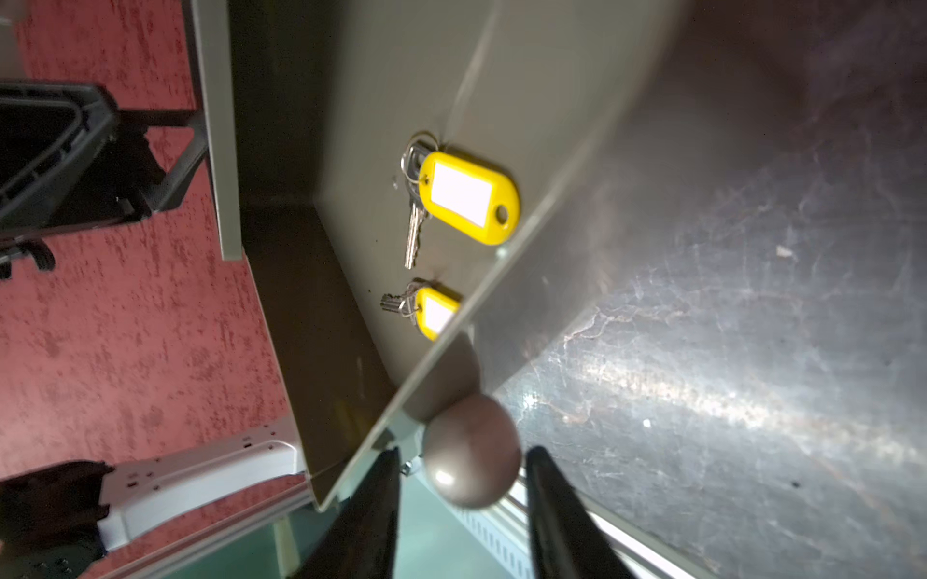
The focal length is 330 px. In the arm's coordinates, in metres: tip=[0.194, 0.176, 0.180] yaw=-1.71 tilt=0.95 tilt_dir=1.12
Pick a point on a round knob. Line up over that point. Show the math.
Round knob: pixel (471, 452)
Where the gripper would land: (690, 338)
Gap right in the picture ≈ 0.010 m (as if seen from straight overhead; perspective puts the point's pixel left of the landing spot)
Gap up in the picture ≈ 0.015 m (as if seen from straight overhead; perspective puts the point's pixel below the landing spot)
Picture right, in the arm's axes = (cos(yaw), sin(yaw)) = (cos(-1.71), sin(-1.71)) = (-0.139, -0.990)
Picture up, in the arm's axes = (-sin(yaw), cos(yaw)) = (0.990, -0.139)
Move = gap right × picture right + gap up × picture up = 0.010 × (-0.139, -0.990) + 0.015 × (0.990, -0.139) = (0.013, -0.012) m
Target = tip + move = (0.194, 0.176) + (0.013, -0.012) = (0.207, 0.164) m
Distance to move = √(0.013² + (-0.012)²) = 0.018 m
Lined up before moving (within 0.02 m)? 0.018 < 0.02, so yes
